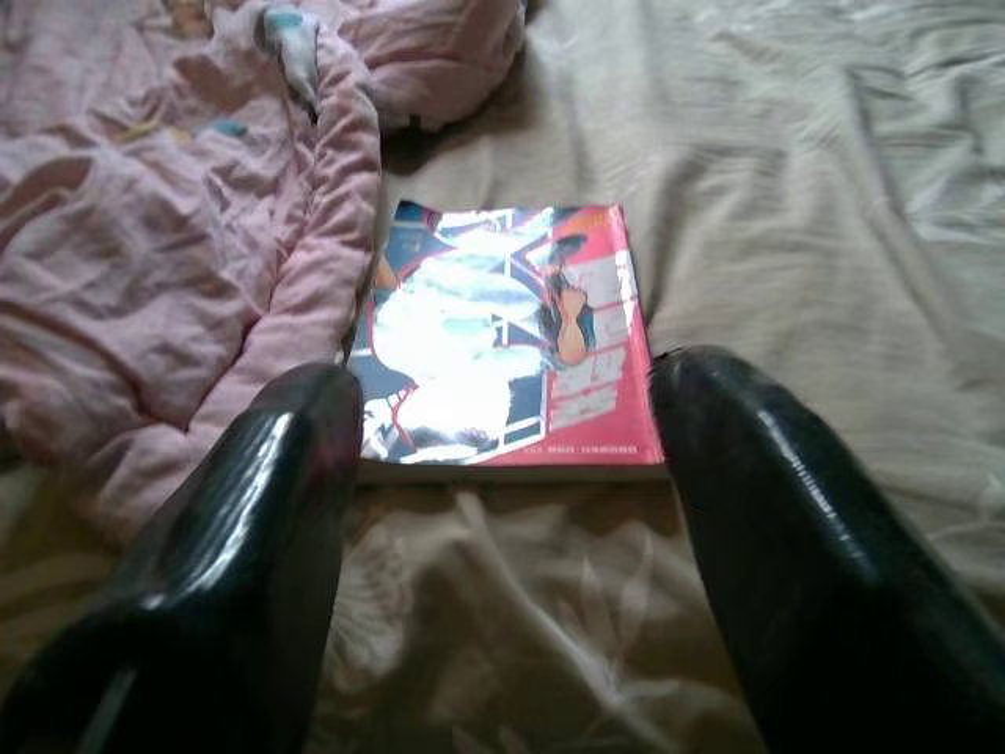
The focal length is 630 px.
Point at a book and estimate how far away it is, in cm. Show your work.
Position in the image: (503, 322)
Edges: (357, 339), (646, 339)
Size in the image = 646 - 357 = 289 px
Real size: about 14.8 cm
Distance from the camera = focal length * real size / size in the image = 630 * 14.8 / 289 = 32.3 cm
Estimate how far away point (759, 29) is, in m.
0.62
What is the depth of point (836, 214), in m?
0.39
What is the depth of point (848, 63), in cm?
55.1
